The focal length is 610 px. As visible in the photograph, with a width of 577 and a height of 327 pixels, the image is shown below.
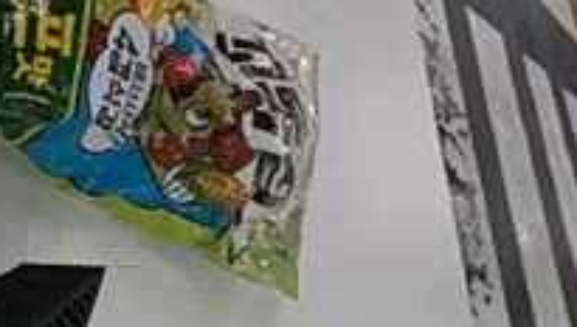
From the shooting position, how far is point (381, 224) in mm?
488

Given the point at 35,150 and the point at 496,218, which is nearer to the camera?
the point at 35,150

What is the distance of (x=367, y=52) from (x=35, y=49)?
378 millimetres

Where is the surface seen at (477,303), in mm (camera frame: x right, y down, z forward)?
(732, 536, 2386)

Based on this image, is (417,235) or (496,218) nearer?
(417,235)

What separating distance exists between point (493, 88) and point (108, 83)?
3.303 metres

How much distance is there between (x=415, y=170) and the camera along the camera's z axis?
561 millimetres

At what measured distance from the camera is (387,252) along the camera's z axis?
19.08 inches

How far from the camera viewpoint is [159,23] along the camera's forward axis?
0.257 m

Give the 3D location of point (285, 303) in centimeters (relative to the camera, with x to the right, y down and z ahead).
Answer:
(-0.1, 8.3, 37.8)

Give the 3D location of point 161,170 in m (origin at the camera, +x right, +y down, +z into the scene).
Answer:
(-0.057, 0.003, 0.280)

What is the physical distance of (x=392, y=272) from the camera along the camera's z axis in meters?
0.482

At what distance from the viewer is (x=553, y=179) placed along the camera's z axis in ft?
12.246

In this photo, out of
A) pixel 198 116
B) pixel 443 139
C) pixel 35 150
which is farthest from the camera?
pixel 443 139

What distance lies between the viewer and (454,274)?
1.858ft

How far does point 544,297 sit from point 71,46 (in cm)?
321.8

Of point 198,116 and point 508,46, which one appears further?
point 508,46

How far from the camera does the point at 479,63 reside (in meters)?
3.203

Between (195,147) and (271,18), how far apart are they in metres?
0.191

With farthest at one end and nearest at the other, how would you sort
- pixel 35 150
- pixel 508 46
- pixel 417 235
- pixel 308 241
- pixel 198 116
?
pixel 508 46
pixel 417 235
pixel 308 241
pixel 198 116
pixel 35 150

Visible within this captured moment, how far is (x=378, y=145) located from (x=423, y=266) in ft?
0.360

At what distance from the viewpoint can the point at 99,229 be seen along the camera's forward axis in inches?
11.48

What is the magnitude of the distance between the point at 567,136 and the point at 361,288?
4.428 metres
